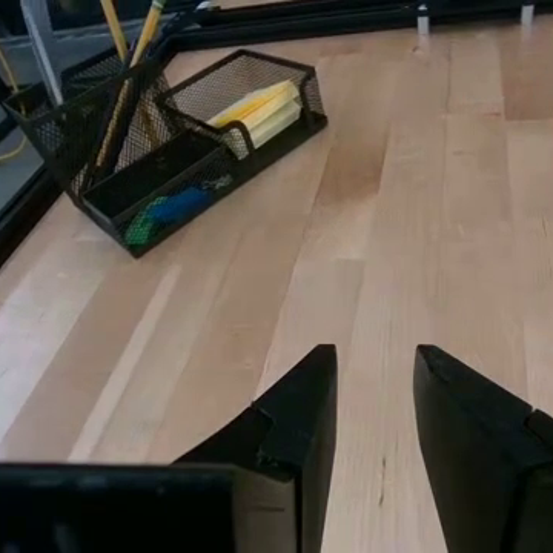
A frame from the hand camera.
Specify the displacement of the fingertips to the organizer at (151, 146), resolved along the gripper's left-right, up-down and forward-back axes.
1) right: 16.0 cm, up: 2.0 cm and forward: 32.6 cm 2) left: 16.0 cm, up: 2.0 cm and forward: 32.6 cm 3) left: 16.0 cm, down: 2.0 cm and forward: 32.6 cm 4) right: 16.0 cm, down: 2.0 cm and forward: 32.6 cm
2
